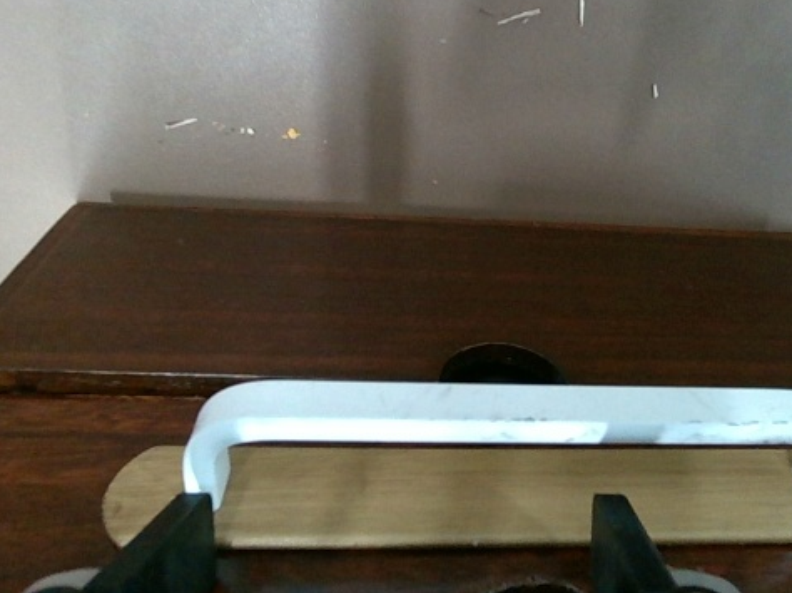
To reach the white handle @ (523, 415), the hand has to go right.
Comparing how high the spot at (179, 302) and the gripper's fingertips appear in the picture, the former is higher.
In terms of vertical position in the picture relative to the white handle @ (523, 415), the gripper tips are further down.
